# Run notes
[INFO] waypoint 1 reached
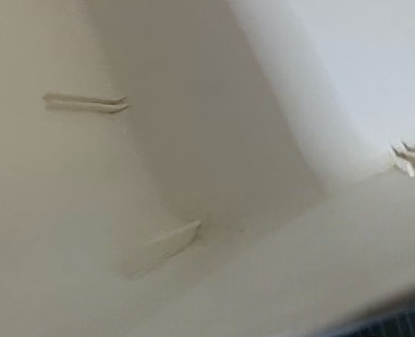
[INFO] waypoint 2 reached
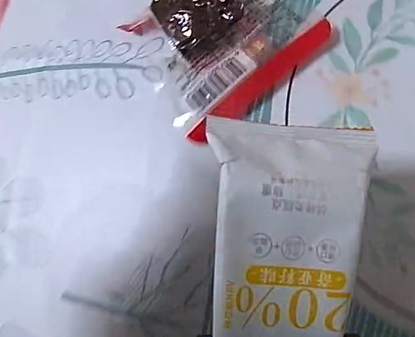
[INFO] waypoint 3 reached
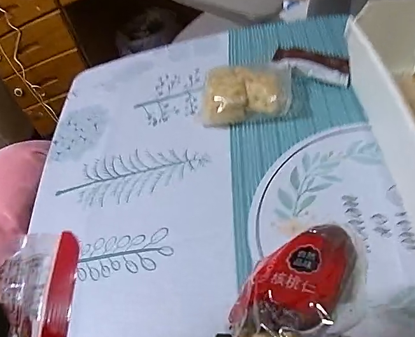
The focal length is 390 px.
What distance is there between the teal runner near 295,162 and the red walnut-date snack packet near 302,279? Roughly 22.4 cm.
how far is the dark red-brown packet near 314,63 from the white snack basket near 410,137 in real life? Roughly 18.8 cm.
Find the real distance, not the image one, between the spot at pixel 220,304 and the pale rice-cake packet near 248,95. Roughly 19.3 cm.
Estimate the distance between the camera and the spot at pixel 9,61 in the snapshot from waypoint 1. Roughly 9.7 cm.
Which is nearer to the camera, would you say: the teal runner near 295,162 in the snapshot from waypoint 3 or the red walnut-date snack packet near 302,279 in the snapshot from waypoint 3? The red walnut-date snack packet.
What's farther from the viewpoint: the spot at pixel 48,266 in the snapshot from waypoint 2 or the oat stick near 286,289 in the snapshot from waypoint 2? The spot at pixel 48,266 in the snapshot from waypoint 2.
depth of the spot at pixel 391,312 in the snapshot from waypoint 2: Roughly 15.3 cm.
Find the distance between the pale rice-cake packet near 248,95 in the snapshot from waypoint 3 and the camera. Roughly 36.0 cm.
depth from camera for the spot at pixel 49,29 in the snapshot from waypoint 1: Roughly 11.8 cm.
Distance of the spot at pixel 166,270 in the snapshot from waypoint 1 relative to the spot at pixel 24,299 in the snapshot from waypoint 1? Roughly 4.4 cm.
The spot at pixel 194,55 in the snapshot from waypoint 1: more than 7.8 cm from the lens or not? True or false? True.
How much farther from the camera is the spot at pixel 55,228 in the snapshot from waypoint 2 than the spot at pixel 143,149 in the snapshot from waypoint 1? 8.3 cm.
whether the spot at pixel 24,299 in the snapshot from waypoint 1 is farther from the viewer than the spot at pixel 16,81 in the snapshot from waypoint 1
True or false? False.
